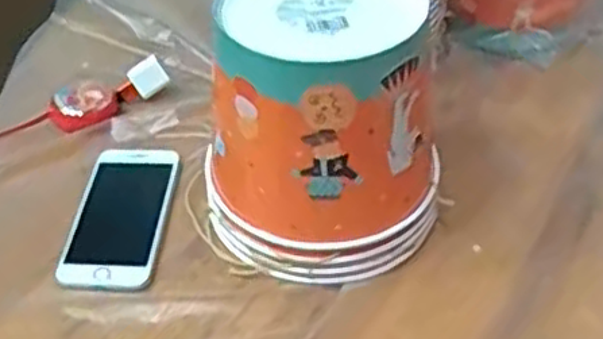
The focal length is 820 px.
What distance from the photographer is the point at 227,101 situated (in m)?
0.495

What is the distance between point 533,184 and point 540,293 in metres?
0.097

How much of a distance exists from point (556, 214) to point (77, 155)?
1.196 ft

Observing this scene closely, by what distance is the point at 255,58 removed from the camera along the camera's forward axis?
458mm

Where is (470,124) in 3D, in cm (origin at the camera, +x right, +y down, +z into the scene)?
(13.4, -3.5, 65.5)

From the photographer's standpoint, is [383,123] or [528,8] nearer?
[383,123]

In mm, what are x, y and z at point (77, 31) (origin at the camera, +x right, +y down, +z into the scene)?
(-210, -129, 757)

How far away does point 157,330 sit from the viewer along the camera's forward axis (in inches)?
20.42

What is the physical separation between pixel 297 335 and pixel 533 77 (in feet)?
1.098

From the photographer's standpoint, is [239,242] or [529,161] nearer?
[239,242]

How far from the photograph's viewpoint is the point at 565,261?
55.9 centimetres

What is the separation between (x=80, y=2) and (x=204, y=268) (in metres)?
0.336

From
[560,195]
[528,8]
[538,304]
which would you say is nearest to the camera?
[538,304]

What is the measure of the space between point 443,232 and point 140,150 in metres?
0.239

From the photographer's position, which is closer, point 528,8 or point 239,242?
point 239,242

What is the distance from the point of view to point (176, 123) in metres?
0.673

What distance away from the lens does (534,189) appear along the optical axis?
0.607 metres

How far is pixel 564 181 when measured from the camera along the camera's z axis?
613 millimetres

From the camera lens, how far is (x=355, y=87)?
45.9cm

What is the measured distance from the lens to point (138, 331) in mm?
518

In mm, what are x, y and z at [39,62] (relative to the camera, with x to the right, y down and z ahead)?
(-243, -99, 747)

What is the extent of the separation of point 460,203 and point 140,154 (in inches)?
9.67

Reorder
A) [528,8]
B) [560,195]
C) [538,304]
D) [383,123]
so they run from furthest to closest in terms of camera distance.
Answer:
[528,8], [560,195], [538,304], [383,123]
